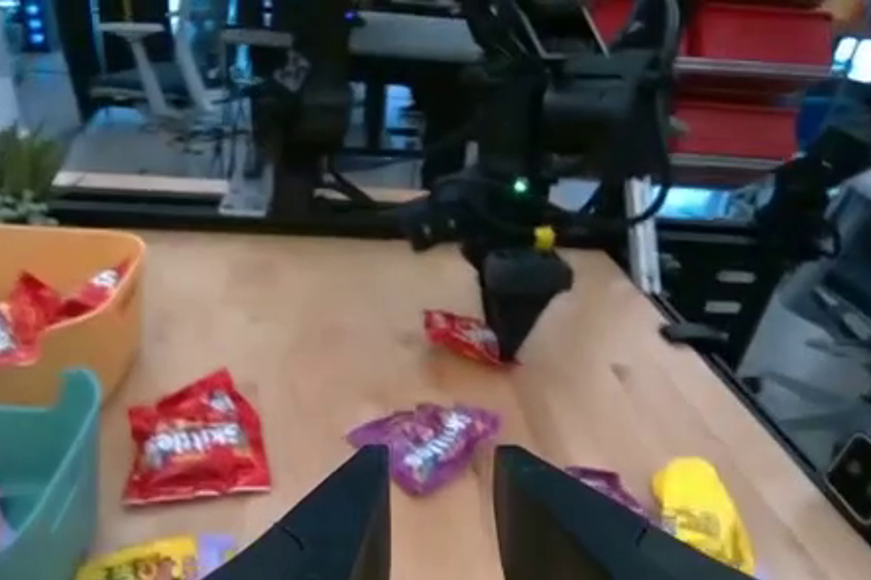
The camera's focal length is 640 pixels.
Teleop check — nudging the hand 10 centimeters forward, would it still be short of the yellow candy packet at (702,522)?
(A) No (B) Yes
B
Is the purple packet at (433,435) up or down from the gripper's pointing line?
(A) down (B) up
A
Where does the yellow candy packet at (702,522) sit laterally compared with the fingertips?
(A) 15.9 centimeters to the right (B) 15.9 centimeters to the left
A
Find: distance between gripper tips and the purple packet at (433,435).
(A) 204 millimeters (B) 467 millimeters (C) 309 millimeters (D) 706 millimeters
C
